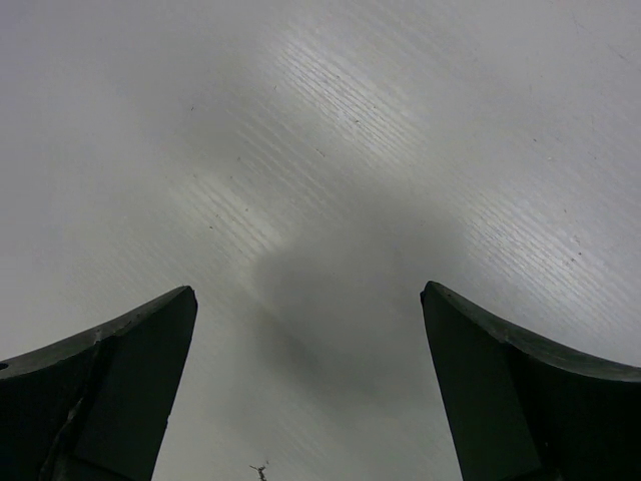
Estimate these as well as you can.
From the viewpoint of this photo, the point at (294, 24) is 16.9 cm away.
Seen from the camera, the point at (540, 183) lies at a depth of 15.7 cm.
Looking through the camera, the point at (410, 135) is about 16.5 cm away.
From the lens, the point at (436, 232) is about 16.7 cm away.
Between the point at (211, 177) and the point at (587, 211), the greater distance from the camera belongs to the point at (211, 177).
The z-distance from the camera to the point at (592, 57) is 14.9 cm.
